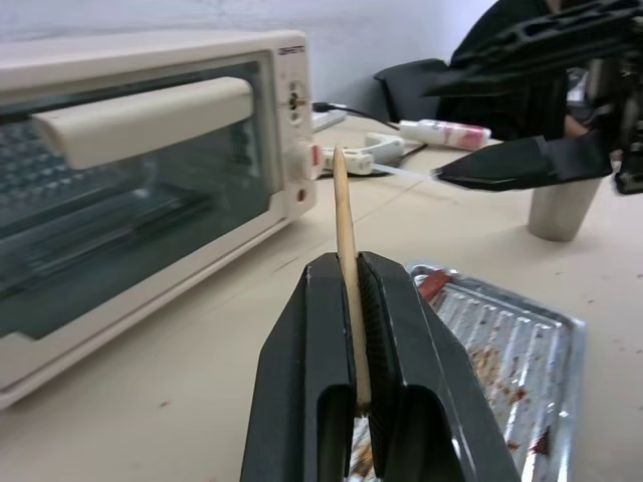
estimated 3D distance, the skewer seen at 344,241 to the point at 268,225 (millimetres)	264
estimated 3D distance, the point at 362,261 to the point at 453,150 (millimetres)	609
estimated 3D distance, the point at 84,392 to the point at 518,240 (millimetres)	405
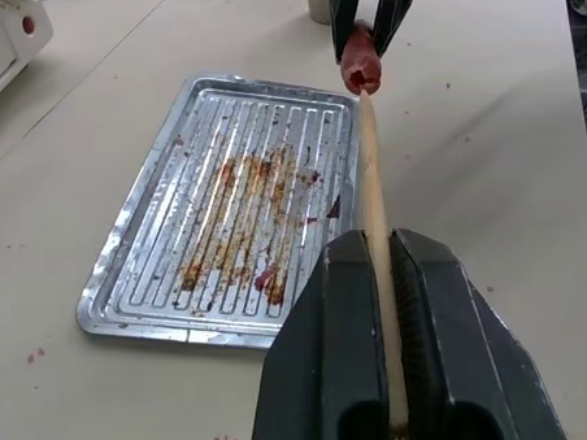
estimated 3D distance, the point at 0,174 to the point at 33,377 (millimetres)	163
estimated 3D distance, the point at 342,348 to the point at 460,87 (millimetres)	406
estimated 3D distance, the point at 247,203 to the point at 240,358 (millimetres)	103
